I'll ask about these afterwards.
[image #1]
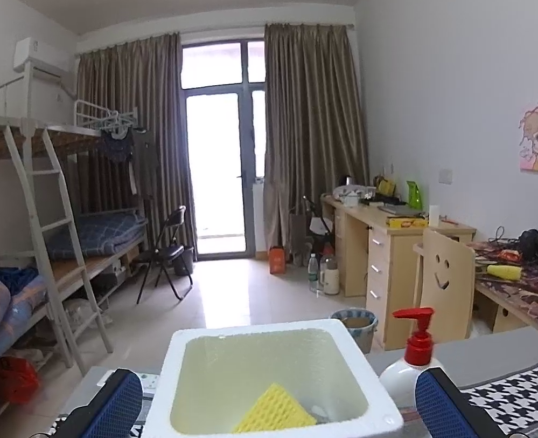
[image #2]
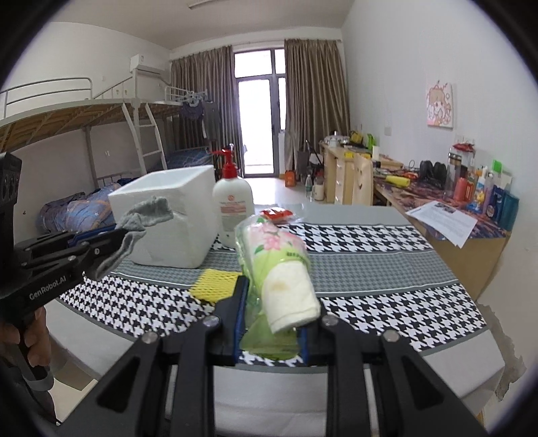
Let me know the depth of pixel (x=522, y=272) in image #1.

0.88 m

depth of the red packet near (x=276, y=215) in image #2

0.53 m

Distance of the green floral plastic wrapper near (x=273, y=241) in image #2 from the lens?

0.11 m

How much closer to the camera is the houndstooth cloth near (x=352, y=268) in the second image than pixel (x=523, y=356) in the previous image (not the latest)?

0.09 m

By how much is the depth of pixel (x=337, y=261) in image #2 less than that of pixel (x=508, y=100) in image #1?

0.88 m

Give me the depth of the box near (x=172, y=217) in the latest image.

0.20 m

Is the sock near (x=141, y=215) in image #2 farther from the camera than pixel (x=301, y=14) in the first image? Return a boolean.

false

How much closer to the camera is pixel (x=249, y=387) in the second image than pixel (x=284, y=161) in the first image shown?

3.43 m

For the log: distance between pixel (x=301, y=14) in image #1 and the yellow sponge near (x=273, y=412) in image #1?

4.19 m

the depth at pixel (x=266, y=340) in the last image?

0.09 m

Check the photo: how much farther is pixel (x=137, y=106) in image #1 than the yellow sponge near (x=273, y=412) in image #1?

3.24 m

